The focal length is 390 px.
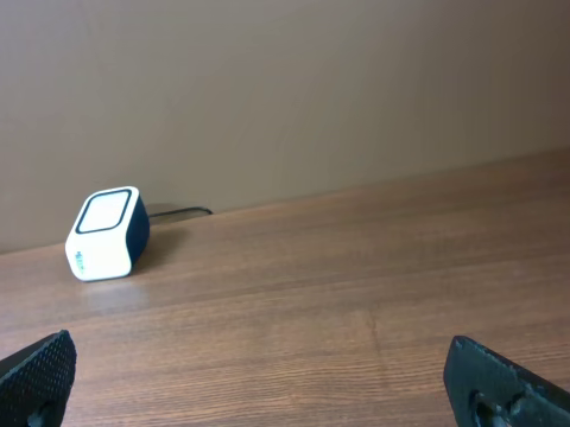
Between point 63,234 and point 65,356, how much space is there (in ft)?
2.175

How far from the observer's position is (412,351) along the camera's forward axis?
322 millimetres

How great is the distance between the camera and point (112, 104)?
0.560 m

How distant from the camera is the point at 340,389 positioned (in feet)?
0.982

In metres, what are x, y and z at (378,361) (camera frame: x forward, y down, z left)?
(0.318, 0.120, -0.075)

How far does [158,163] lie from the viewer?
1.987 ft

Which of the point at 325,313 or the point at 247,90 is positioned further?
the point at 247,90

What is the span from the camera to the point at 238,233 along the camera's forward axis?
0.566 metres

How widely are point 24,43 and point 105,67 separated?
0.114 meters

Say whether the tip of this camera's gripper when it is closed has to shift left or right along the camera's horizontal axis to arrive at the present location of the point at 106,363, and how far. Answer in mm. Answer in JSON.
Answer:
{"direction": "left", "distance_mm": 169}

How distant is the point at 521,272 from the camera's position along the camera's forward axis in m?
0.385

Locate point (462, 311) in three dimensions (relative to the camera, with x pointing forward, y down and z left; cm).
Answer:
(35.3, 8.7, -15.7)

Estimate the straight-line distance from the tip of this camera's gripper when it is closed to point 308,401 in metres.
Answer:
0.228

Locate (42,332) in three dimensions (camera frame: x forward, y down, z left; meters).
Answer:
(0.429, 0.139, 0.283)

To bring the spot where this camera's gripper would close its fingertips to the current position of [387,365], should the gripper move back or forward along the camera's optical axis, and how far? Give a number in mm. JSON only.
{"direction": "forward", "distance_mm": 218}

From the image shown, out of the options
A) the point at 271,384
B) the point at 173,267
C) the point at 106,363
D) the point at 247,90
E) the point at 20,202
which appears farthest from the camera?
the point at 20,202

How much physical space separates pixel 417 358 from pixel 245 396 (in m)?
0.141

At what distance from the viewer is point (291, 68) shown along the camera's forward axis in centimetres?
54.9

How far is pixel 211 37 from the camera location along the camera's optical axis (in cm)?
52.5

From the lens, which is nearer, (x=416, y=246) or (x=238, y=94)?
(x=416, y=246)

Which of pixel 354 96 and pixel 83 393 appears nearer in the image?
pixel 83 393

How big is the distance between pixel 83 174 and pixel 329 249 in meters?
0.418

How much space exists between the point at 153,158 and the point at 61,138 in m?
0.147

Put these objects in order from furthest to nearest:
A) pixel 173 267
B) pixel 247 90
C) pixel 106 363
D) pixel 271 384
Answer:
1. pixel 247 90
2. pixel 173 267
3. pixel 106 363
4. pixel 271 384

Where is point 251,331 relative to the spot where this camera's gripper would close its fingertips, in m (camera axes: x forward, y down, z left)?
(0.280, 0.081, 0.027)

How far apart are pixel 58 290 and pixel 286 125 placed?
0.404 meters

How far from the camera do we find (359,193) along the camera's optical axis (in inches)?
24.19
